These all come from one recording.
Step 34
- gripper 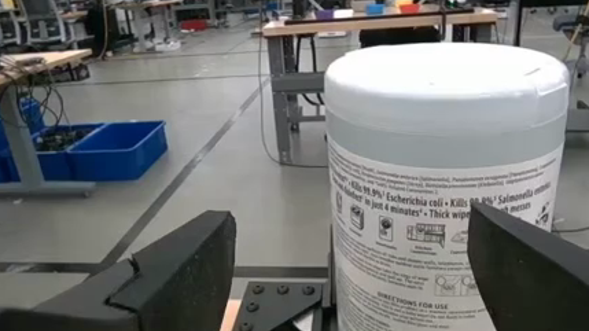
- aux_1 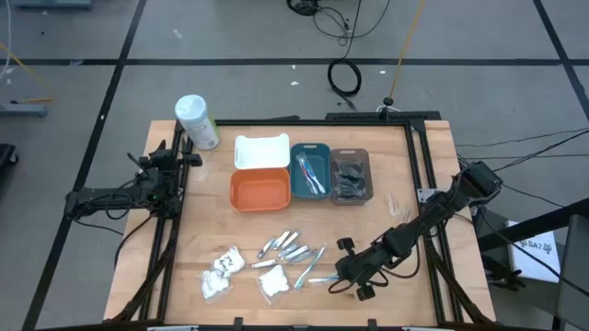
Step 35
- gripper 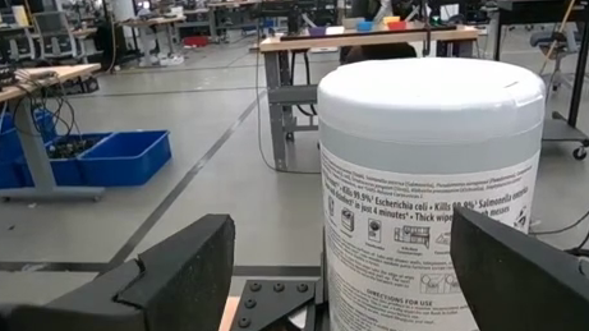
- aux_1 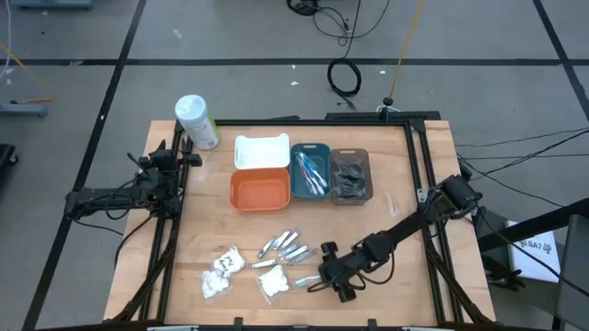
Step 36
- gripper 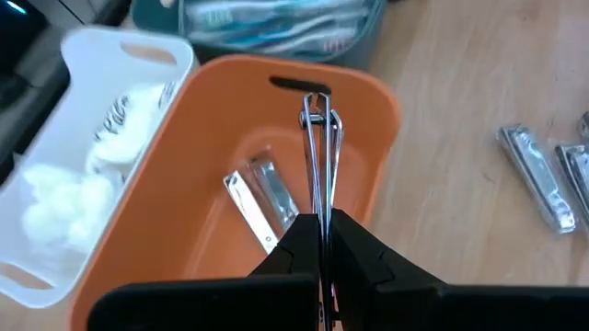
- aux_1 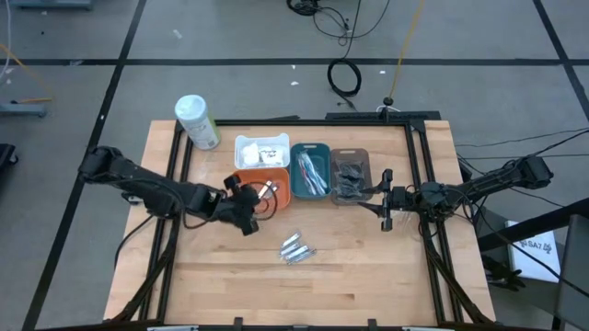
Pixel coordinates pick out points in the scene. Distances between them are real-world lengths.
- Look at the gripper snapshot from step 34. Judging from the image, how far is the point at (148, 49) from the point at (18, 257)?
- 3.99 meters
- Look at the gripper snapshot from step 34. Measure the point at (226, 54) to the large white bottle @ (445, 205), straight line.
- 5.29 meters
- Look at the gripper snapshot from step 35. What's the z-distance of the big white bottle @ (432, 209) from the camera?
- 0.17 meters
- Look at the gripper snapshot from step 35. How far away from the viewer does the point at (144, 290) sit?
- 0.06 meters
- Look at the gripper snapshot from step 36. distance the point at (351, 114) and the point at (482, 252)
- 0.13 meters
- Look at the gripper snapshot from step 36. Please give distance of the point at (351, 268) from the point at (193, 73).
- 0.18 meters
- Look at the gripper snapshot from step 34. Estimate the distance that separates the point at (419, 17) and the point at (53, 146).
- 2.31 meters
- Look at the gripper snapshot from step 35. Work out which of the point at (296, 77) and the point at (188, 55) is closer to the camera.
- The point at (296, 77)
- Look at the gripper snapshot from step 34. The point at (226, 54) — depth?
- 5.22 meters
